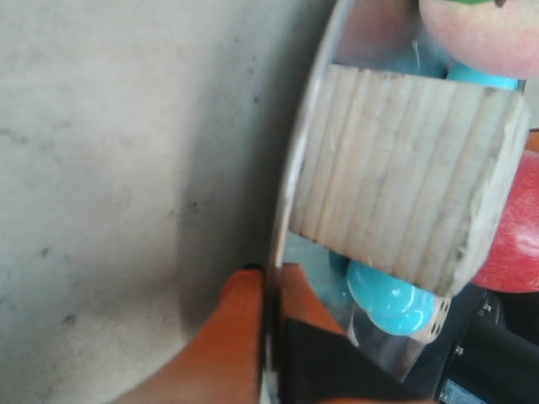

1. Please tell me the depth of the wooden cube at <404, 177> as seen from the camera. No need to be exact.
10 cm.
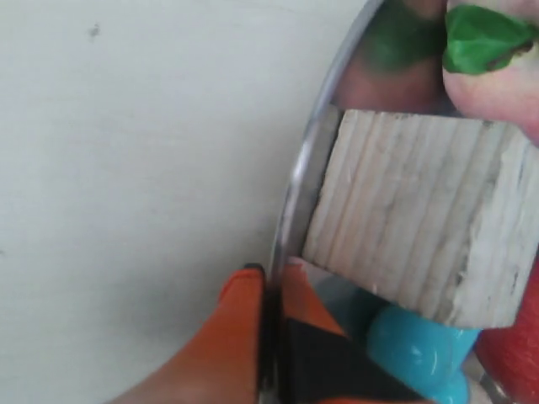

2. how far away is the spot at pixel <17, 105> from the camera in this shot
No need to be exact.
16 cm.
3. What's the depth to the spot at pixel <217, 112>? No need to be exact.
20 cm.
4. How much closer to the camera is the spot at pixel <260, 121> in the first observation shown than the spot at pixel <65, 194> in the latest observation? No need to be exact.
6 cm.
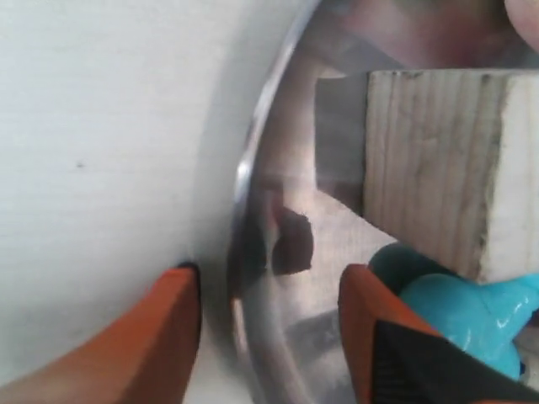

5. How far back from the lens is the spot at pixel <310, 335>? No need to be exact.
13 cm.
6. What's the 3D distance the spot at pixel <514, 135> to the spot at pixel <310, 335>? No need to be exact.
8 cm.
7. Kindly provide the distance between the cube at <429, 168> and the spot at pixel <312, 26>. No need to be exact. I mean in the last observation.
5 cm.
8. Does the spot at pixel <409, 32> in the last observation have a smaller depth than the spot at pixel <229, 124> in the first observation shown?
No.
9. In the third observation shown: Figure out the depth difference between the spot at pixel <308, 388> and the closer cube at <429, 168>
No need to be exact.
3 cm.
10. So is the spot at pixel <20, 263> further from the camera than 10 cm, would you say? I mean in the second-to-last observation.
Yes.
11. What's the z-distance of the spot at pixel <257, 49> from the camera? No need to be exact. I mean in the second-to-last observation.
21 cm.
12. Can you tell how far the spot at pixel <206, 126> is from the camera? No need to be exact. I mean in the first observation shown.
10 cm.
